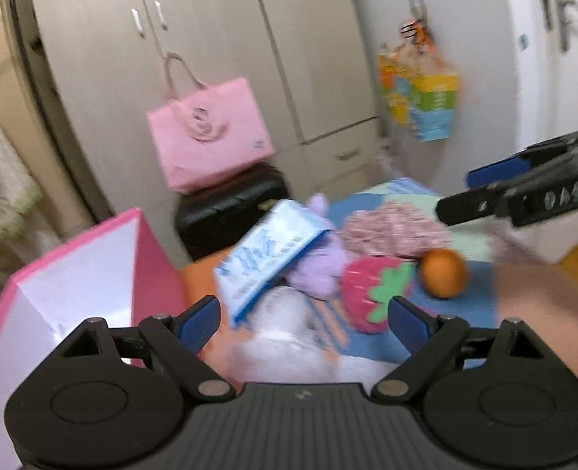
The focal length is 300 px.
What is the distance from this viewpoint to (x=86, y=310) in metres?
0.305

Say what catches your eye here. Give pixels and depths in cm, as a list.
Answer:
- pink strawberry plush (373, 293): 21.9 cm
- lilac fuzzy plush (320, 271): 27.0 cm
- pink open box (81, 271): 28.4 cm
- crumpled pink floral cloth (391, 232): 26.6 cm
- blue-and-white soft pack (269, 256): 28.4 cm
- orange (444, 273): 22.0 cm

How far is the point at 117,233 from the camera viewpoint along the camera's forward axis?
284 millimetres

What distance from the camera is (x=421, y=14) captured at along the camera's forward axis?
638 millimetres

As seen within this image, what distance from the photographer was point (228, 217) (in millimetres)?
834

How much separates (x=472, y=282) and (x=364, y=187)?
3.489 feet

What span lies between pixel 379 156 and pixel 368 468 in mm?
1214

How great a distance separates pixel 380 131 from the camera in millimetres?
1160

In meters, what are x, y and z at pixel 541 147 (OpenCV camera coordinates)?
(0.189, -0.065, 0.164)

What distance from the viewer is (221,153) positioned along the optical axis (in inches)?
32.47

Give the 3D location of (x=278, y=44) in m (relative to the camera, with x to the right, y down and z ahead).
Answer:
(-0.040, -0.623, 0.861)

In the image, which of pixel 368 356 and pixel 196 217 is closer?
pixel 368 356

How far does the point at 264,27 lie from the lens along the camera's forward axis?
0.816m

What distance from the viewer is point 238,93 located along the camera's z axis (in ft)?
2.662

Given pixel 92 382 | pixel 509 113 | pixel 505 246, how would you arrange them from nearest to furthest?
1. pixel 92 382
2. pixel 505 246
3. pixel 509 113

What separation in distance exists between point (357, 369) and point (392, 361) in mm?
27

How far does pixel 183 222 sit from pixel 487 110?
863mm

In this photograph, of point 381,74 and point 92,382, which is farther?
point 381,74
